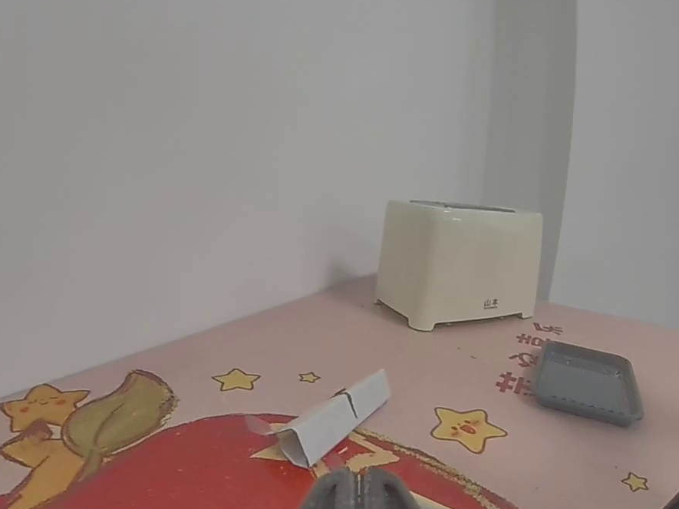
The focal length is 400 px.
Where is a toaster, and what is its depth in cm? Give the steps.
Pixel: (456, 262)
Endpoints: (453, 321), (463, 204)
Size in the image = sqrt((463 - 453)^2 + (321 - 204)^2) = 117 px
Actual size: about 14.4 cm
Depth = focal length * actual size / size in the image = 400 * 14.4 / 117 = 49.2 cm
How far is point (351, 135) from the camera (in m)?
0.614
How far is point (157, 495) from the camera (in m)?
0.191
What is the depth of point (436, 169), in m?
0.918
